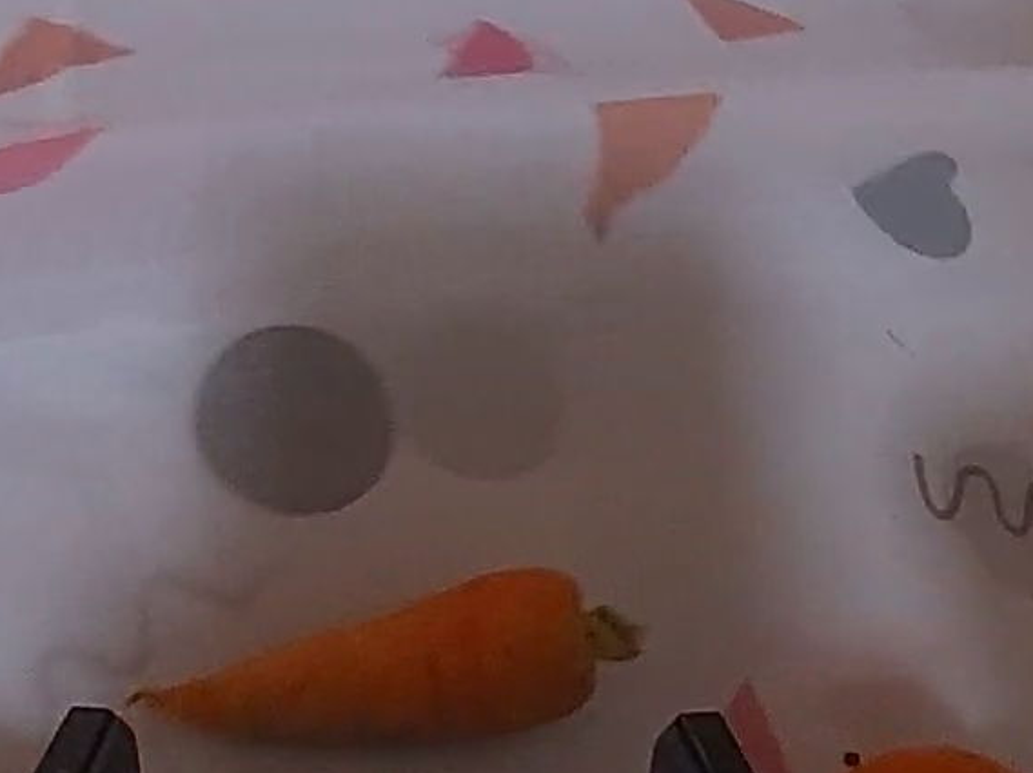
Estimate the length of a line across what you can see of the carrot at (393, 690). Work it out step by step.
True span: about 1.7 cm
Opposite edges: (369, 617), (412, 744)
Span in pixels = sqrt((412 - 369)^2 + (744 - 617)^2) = 134 px
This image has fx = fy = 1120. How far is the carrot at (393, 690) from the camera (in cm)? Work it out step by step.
Distance from the camera = focal length * true span / span in pixels = 1120 * 1.7 / 134 = 14.2 cm
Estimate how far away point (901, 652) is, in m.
0.161
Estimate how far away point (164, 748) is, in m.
0.137
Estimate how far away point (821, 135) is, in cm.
19.8
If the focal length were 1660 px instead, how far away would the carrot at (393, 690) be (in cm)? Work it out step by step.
Distance from the camera = focal length * true span / span in pixels = 1660 * 1.7 / 134 = 21.1 cm
